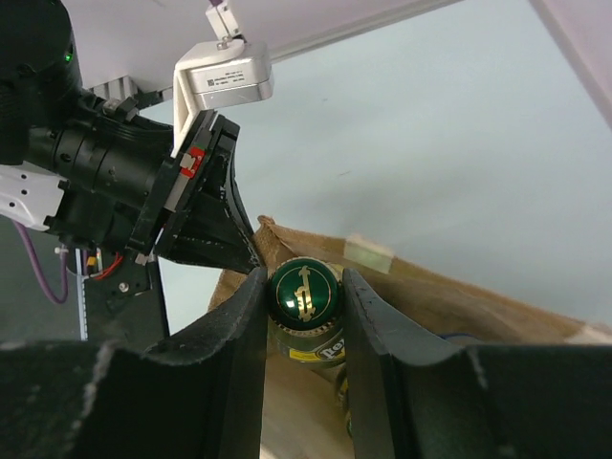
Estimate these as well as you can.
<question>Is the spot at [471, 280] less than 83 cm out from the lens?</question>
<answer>Yes.</answer>
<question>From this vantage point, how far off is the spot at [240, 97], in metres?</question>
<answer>~0.201 m.</answer>
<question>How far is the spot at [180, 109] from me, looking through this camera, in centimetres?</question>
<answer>~20.4 cm.</answer>
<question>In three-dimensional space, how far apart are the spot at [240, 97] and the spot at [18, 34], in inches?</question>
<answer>~3.8 in.</answer>
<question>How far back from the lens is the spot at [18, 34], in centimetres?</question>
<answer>~15.5 cm.</answer>
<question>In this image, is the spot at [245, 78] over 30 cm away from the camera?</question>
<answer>No.</answer>
